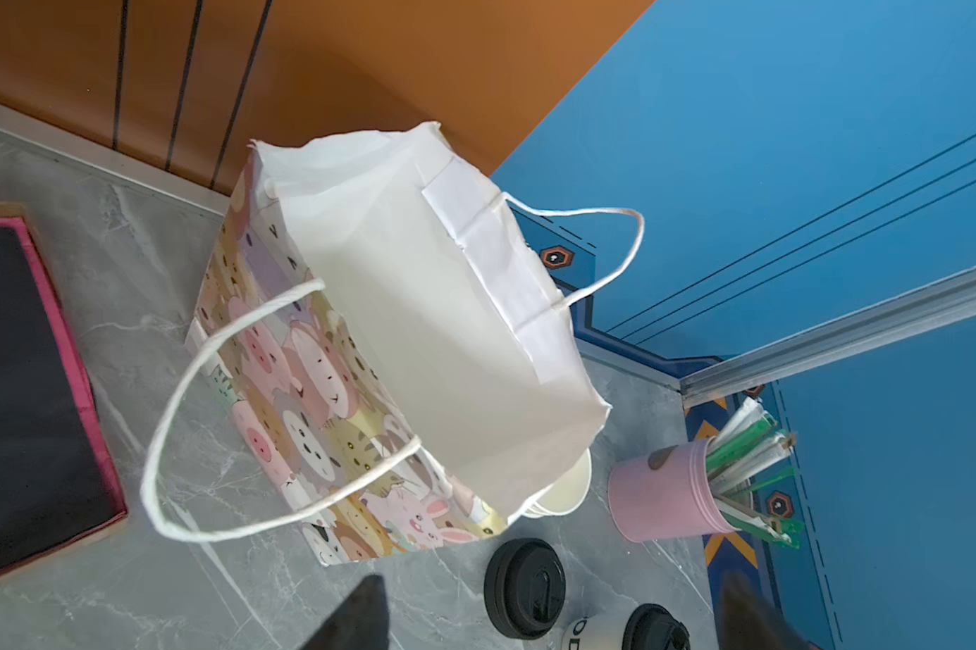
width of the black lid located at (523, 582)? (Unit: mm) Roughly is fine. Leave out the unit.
87
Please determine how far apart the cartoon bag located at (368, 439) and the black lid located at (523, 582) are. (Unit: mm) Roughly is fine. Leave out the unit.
298
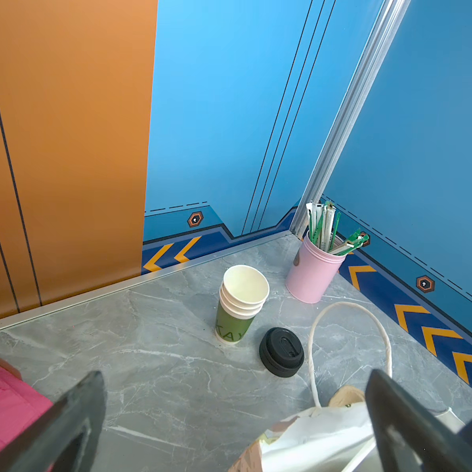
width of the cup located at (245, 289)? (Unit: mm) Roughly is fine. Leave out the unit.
75
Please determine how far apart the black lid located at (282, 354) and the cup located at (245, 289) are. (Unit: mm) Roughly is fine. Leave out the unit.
146
